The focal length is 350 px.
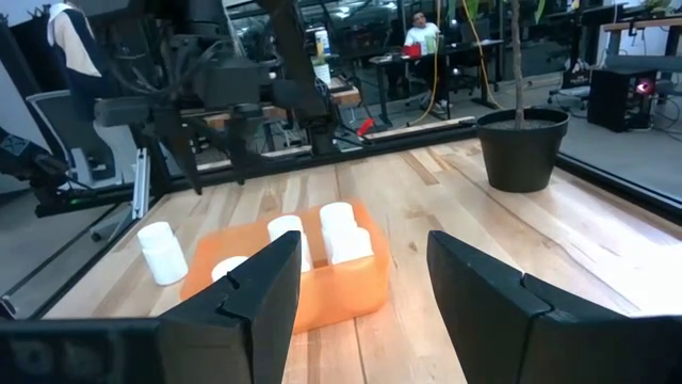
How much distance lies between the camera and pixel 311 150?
78.1 cm

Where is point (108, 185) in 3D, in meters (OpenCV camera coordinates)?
(-0.537, -0.016, 0.809)

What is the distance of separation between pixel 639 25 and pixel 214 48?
3560 mm

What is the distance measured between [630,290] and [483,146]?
0.870 ft

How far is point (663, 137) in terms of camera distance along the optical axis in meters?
2.592

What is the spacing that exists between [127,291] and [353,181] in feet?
1.289

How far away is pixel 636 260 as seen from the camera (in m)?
0.337

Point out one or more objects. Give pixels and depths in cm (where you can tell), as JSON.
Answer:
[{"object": "loose bottle", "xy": [161, 253], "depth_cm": 42.0}, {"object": "basket", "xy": [304, 278]}]

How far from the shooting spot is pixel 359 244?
11.98 inches

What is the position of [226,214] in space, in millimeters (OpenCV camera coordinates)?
(-193, 40, 606)

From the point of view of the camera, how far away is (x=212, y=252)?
382 mm

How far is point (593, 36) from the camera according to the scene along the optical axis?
132.66 inches

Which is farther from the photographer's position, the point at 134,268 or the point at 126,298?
the point at 134,268

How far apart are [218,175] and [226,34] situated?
1.706 ft

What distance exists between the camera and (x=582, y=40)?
346.8 centimetres

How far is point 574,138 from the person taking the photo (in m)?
2.846

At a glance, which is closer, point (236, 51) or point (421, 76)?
point (236, 51)

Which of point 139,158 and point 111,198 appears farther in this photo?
point 111,198
